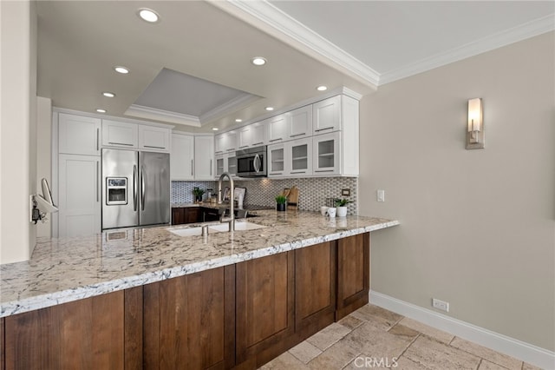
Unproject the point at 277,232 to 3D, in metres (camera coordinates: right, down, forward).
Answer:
(0.00, 0.37, 2.06)

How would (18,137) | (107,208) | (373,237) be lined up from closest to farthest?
(18,137)
(373,237)
(107,208)

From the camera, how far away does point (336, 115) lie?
294 cm

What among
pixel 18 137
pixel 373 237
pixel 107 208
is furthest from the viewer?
pixel 107 208

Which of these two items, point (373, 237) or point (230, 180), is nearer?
point (230, 180)

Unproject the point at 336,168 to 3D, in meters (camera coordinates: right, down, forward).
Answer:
(0.66, -0.18, 2.92)

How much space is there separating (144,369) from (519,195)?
276 centimetres

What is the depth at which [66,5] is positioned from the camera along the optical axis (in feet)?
4.96

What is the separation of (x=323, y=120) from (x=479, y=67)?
1470 millimetres

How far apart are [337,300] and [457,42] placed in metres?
2.49

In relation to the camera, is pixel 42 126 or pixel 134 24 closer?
pixel 134 24

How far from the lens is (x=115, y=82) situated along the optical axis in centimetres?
264

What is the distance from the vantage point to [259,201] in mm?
4707

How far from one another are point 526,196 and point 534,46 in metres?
1.12

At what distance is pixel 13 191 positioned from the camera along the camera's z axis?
1283mm

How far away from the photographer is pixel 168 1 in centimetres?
148

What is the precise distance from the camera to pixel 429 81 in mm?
2531

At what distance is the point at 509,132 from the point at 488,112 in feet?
0.74

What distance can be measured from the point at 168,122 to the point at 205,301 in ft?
11.7

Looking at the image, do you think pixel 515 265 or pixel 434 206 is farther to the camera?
pixel 434 206

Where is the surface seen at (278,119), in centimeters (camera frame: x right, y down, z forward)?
(2, -91, 368)

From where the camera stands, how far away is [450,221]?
240 cm

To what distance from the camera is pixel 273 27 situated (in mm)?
1820
